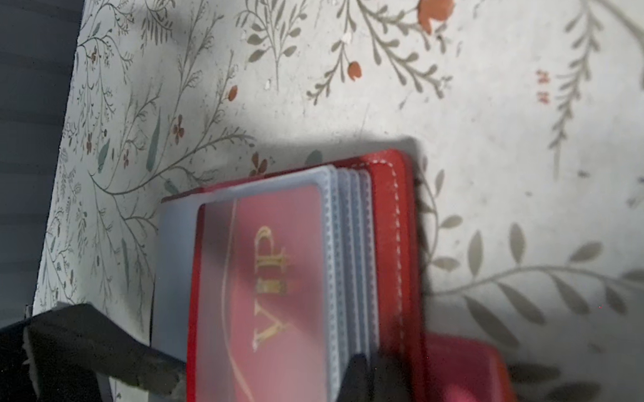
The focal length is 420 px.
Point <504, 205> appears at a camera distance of 8.2 cm.
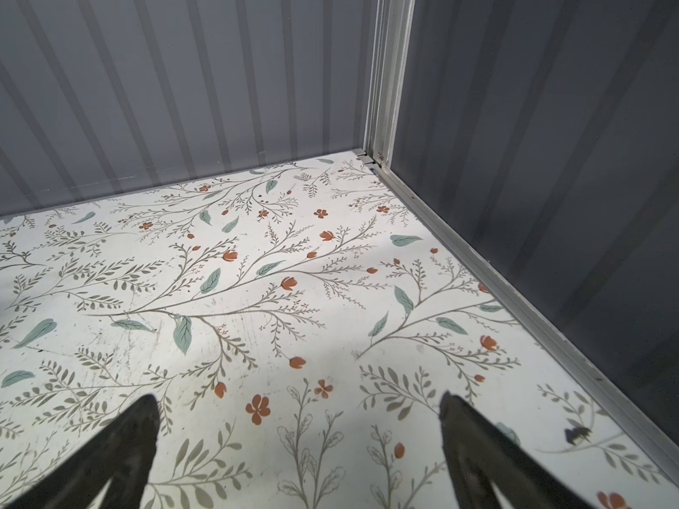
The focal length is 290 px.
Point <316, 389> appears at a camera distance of 20.1 cm.
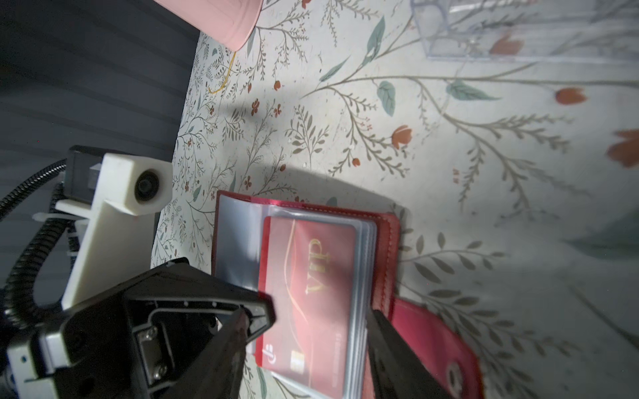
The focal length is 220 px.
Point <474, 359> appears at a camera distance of 9.1 cm.
